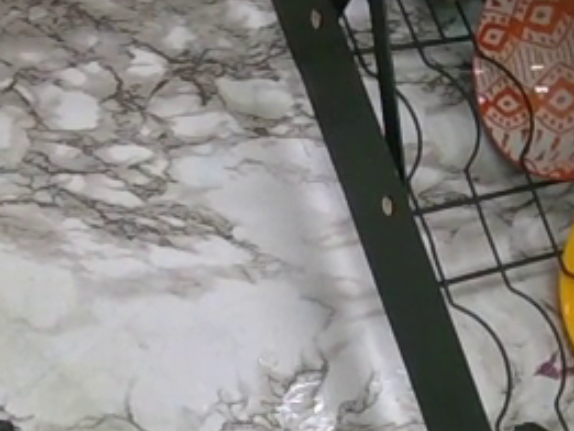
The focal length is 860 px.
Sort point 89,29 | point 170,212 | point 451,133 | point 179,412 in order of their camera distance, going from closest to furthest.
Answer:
point 179,412 < point 170,212 < point 89,29 < point 451,133

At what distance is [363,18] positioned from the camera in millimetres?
488

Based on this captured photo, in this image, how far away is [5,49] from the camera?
420 millimetres

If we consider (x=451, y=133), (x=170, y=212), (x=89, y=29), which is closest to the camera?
(x=170, y=212)

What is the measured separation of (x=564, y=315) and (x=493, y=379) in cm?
5.0

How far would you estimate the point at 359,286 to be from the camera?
0.422m

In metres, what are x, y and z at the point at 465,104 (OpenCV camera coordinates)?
(0.098, -0.060, 0.483)

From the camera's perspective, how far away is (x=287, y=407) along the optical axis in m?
0.387

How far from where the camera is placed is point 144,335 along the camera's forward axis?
38.2 centimetres

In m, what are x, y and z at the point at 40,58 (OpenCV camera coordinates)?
(-0.117, -0.073, 0.423)

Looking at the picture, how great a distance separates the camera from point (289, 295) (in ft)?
1.345

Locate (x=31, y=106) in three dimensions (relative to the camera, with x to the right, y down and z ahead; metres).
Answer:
(-0.119, -0.050, 0.412)

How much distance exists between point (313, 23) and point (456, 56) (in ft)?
0.381

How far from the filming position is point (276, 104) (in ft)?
1.480

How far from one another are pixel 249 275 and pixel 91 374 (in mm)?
88

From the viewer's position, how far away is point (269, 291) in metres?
0.408

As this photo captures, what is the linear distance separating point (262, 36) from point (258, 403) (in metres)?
0.195

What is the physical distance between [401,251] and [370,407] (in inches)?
3.21

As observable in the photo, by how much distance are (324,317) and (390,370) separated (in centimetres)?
4.1

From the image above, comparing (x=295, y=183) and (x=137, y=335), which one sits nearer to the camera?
(x=137, y=335)

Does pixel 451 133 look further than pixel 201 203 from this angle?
Yes

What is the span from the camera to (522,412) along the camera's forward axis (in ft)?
1.381
